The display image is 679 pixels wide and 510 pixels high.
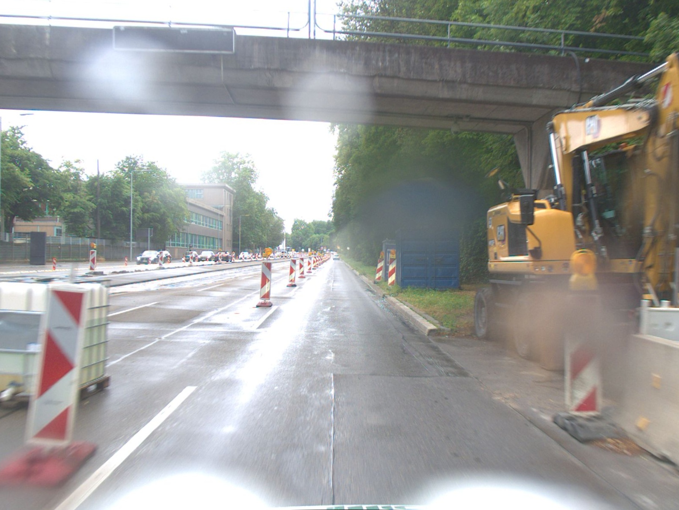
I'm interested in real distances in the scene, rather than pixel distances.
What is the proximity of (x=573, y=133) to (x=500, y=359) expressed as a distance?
373cm

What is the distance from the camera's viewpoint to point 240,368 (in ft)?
30.7

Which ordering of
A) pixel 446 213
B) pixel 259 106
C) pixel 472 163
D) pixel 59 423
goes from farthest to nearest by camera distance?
pixel 446 213, pixel 472 163, pixel 259 106, pixel 59 423

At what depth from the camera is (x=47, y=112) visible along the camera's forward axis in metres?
17.7

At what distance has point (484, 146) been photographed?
2397 cm

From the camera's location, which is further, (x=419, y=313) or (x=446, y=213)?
(x=446, y=213)

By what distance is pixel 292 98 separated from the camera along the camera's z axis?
1551cm

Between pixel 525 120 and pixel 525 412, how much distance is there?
36.2ft

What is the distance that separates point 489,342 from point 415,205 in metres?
29.8

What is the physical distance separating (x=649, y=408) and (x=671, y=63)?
4.50 metres

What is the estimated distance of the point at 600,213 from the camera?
11376 millimetres

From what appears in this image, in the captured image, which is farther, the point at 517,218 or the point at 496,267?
the point at 496,267

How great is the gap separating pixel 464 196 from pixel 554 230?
47.8 feet

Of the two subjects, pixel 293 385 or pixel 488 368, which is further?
pixel 488 368

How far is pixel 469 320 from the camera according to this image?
15.0 metres

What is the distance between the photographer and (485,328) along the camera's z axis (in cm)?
1335

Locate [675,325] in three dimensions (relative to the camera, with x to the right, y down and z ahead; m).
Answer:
(3.18, 0.64, 6.46)

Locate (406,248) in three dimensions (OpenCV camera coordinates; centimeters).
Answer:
(264, -24, 2694)

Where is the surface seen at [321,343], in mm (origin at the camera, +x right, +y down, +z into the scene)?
(-315, 1495, 12164)

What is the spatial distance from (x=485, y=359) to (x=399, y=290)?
1595cm

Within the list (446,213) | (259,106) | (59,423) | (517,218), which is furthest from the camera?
(446,213)

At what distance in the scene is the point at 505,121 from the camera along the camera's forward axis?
1656cm

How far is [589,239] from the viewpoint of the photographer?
37.9 feet
